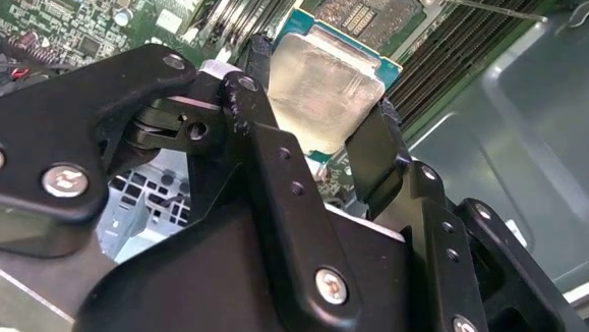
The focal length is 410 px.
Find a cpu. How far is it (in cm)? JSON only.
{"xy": [322, 87], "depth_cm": 14.2}
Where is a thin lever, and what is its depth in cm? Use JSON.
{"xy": [501, 9], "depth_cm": 23.7}
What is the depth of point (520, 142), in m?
0.217
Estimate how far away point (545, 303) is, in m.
0.086
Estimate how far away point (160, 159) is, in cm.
33.1
